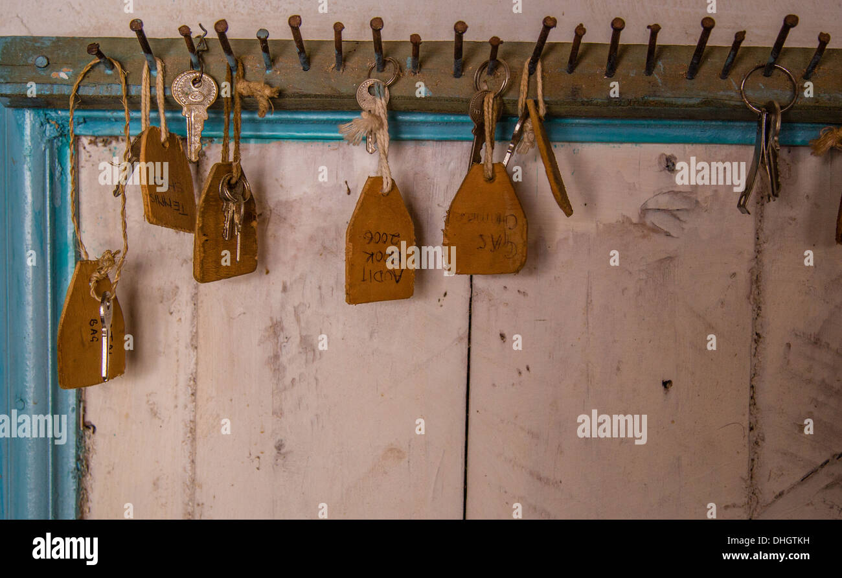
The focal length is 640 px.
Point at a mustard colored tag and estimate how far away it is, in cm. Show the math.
Pixel: (375, 246)
Edge pixels: (375, 300), (381, 177)
Apparent span = √((381 − 375)² + (300 − 177)²) = 123 px
Physical span ≈ 6.4 cm
Depth = focal length × physical span ÷ apparent span = 640 × 6.4 ÷ 123 = 33.3 cm
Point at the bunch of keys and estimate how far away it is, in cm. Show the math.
Pixel: (765, 142)
Edge pixels: (747, 214), (775, 64)
Apparent span = √((775 − 747)² + (214 − 64)²) = 153 px
Physical span ≈ 7.8 cm
Depth = focal length × physical span ÷ apparent span = 640 × 7.8 ÷ 153 = 32.6 cm
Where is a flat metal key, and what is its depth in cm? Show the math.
Pixel: (755, 161)
Edge pixels: (743, 213), (765, 109)
Apparent span = √((765 − 743)² + (213 − 109)²) = 106 px
Physical span ≈ 5.5 cm
Depth = focal length × physical span ÷ apparent span = 640 × 5.5 ÷ 106 = 33.2 cm
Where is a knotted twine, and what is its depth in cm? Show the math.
Pixel: (108, 254)
Edge pixels: (96, 59), (101, 297)
Apparent span = √((101 − 96)² + (297 − 59)²) = 238 px
Physical span ≈ 12.6 cm
Depth = focal length × physical span ÷ apparent span = 640 × 12.6 ÷ 238 = 33.9 cm
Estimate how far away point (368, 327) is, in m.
0.38
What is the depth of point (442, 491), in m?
0.39
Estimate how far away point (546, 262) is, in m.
0.38
